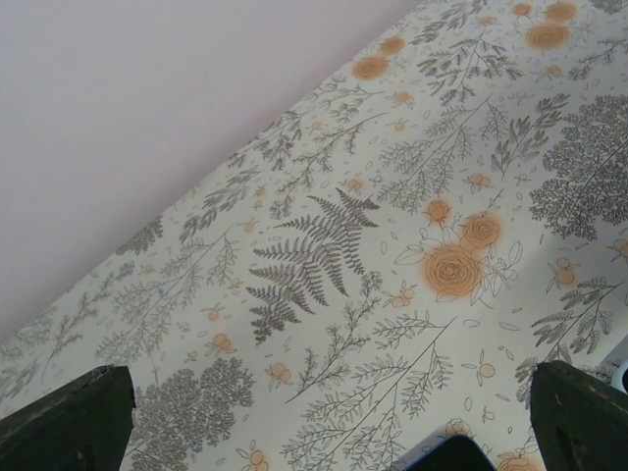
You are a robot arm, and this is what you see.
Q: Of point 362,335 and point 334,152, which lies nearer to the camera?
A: point 362,335
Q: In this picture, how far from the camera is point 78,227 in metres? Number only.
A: 0.413
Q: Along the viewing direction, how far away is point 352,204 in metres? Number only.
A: 0.384
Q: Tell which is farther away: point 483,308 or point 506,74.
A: point 506,74
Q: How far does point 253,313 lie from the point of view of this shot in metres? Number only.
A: 0.356
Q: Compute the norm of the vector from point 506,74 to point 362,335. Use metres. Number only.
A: 0.295
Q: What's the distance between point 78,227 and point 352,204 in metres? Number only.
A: 0.266
